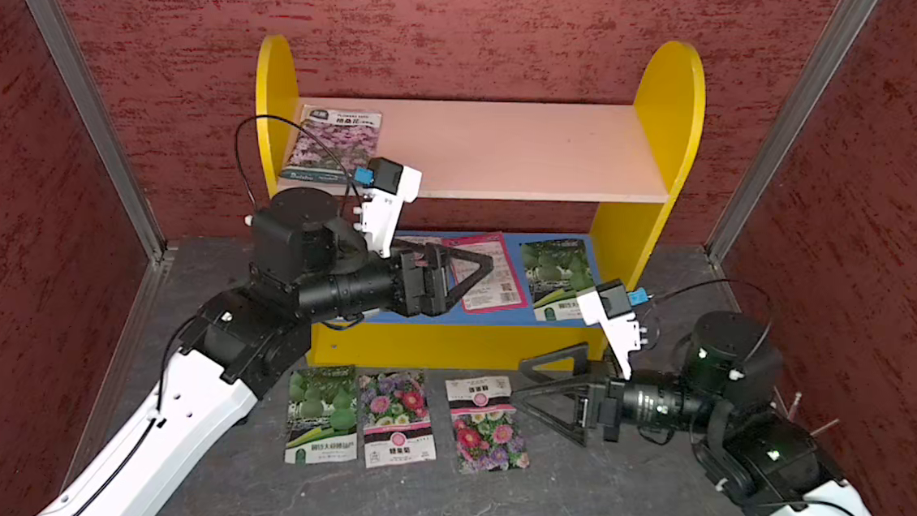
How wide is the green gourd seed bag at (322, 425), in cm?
11.8
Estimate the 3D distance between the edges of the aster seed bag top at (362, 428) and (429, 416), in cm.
11.3
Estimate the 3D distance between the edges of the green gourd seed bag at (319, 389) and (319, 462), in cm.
12.5
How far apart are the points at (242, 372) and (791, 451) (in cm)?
46.1
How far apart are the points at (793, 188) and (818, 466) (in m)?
0.729
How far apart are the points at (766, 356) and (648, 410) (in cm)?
11.5
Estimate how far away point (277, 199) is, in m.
0.488
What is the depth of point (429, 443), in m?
0.951
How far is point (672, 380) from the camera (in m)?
0.565
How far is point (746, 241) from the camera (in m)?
1.179
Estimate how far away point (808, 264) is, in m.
0.999
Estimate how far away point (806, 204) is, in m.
1.009
